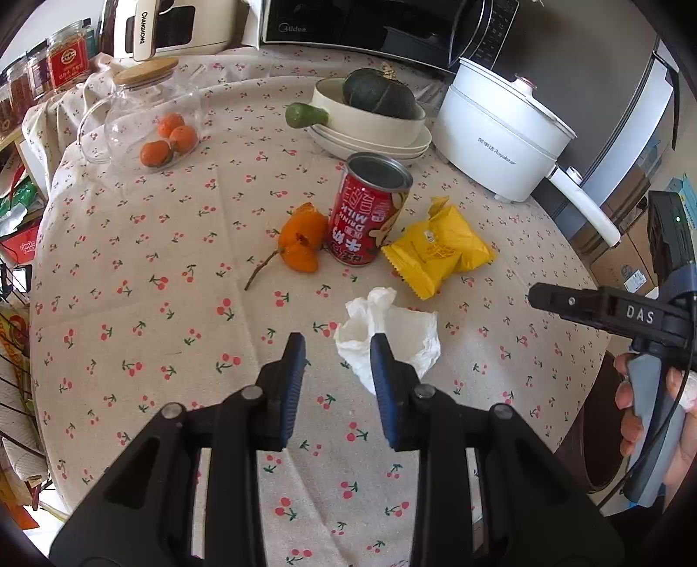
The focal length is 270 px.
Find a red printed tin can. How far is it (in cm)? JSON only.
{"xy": [376, 184], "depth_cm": 17.1}
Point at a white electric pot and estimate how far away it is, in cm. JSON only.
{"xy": [495, 132], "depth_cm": 28.6}
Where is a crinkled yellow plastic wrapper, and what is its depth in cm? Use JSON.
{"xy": [441, 244], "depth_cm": 23.4}
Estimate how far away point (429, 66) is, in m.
0.355
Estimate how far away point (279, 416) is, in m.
0.068
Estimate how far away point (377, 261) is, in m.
0.243
